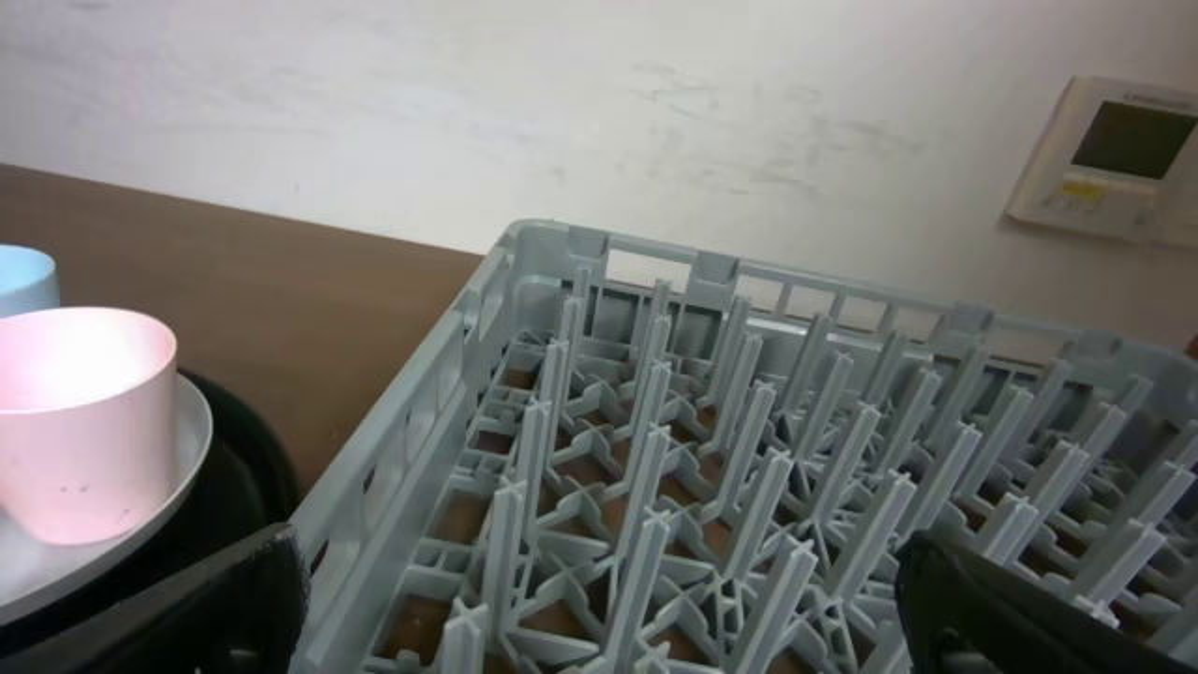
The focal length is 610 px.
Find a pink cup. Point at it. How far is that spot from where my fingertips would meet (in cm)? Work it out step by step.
Where the fingertips would meet: pixel (592, 558), depth ≈ 9.5 cm
Pink cup: pixel (85, 356), depth ≈ 27.3 cm
Ahead = object depth − fingertip depth = 27.3 − 9.5 = 17.8 cm
Right of the fingertips ≈ -23.1 cm
Down from the fingertips ≈ -2.5 cm
Distance = √(ahead² + right² + down²) = √(17.8² + (-23.1)² + (-2.5)²) = 29.3 cm
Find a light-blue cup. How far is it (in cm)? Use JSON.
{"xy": [34, 289], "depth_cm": 28.0}
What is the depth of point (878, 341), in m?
0.456
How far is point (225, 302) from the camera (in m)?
0.470
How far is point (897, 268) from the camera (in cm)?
59.4
